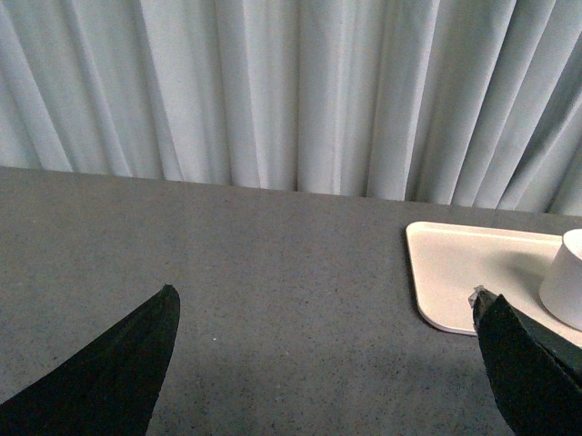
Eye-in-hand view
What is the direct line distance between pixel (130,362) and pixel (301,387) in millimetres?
292 mm
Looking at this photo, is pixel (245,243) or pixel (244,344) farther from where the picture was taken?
Pixel (245,243)
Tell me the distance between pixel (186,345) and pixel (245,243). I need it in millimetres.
197 mm
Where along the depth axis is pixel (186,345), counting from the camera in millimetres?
374 mm
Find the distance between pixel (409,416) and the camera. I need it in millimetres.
316 mm
